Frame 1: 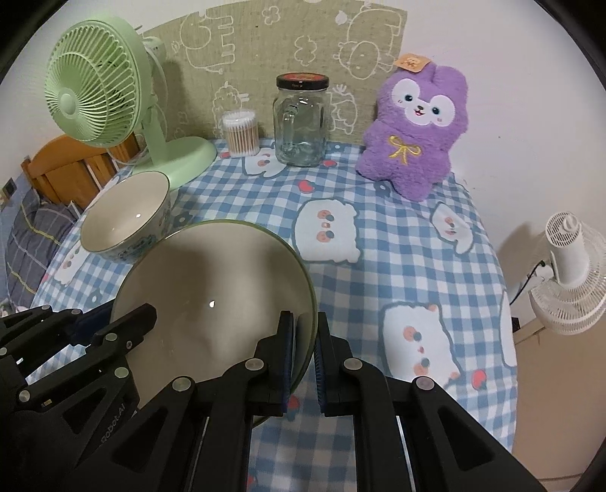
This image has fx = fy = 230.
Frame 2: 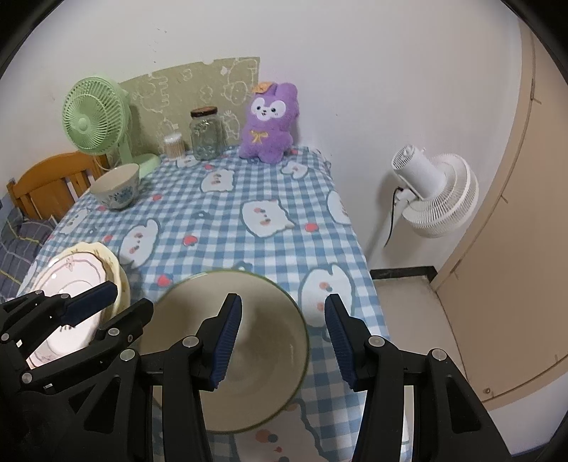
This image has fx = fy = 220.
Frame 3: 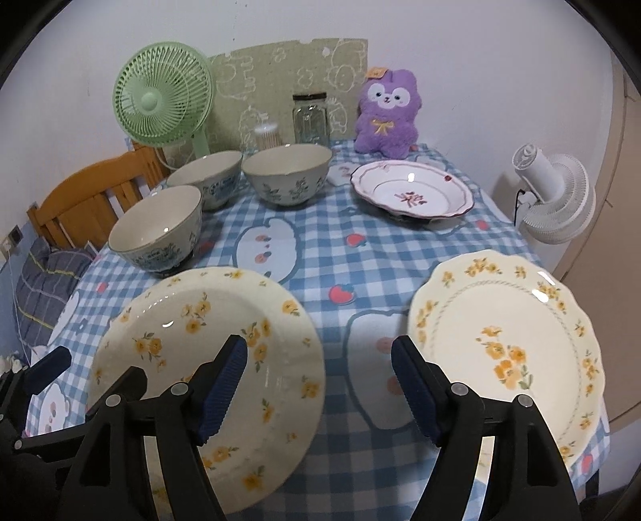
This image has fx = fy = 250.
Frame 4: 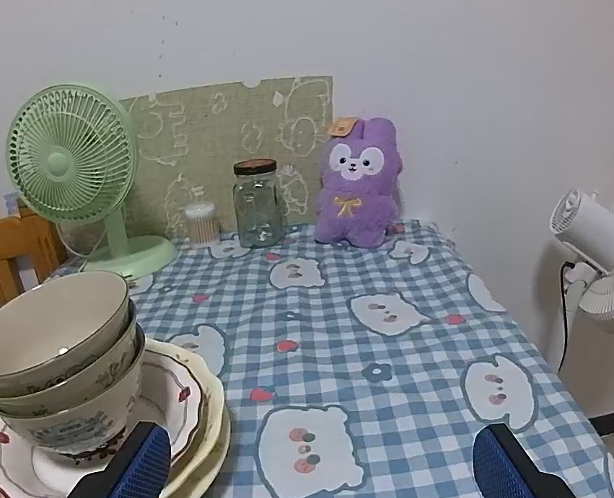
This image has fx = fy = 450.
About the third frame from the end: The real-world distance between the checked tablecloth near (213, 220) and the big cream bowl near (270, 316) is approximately 9.6 in.
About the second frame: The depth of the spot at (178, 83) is 17.3 in.
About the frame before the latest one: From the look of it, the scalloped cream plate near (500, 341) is 6.5 in from the camera.
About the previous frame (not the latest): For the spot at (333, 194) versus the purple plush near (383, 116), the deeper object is the purple plush near (383, 116).
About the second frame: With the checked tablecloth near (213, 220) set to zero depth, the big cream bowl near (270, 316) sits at -7.8 in.
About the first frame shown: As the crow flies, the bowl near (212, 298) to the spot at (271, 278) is 2.1 in.
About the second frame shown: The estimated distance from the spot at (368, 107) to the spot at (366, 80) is 3.4 in.
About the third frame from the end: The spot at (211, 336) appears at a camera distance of 3.2 in.
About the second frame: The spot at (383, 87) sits 18.6 in from the camera.
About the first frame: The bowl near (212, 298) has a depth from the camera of 6.4 in.
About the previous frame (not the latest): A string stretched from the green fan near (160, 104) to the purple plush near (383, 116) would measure 16.6 in.
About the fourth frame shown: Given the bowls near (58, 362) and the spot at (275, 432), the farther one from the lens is the spot at (275, 432).
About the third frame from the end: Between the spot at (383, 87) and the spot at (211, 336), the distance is 28.2 in.
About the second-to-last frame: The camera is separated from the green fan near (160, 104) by 10.7 in.
